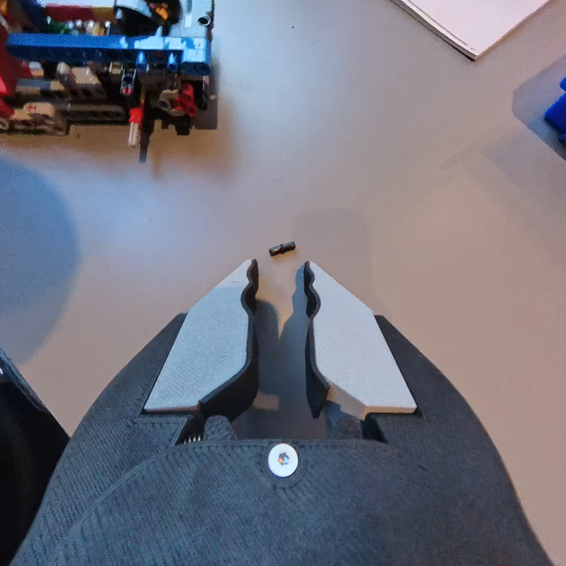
> Depth of the small black lego connector pin at 282,248 from the viewer?
Roughly 15 cm.
> the depth at the tabletop at 403,184?
Roughly 17 cm.
> Give me the direct distance from the tabletop at 403,184 to the small black lego connector pin at 282,248.
Roughly 10 cm.
> For this image, determine the depth of the spot at pixel 155,126.
Roughly 18 cm.
> Does the camera see the spot at pixel 323,219 from a shorter distance than the spot at pixel 463,65?
Yes.
> Please estimate how far the spot at pixel 471,277 lies from the spot at pixel 203,153.
Roughly 19 cm.
> How far away from the viewer does the spot at pixel 492,308 sit?
Roughly 15 cm.
> How far apart are the spot at pixel 5,535 and the spot at pixel 463,65 in real space, point to point?
Roughly 43 cm.
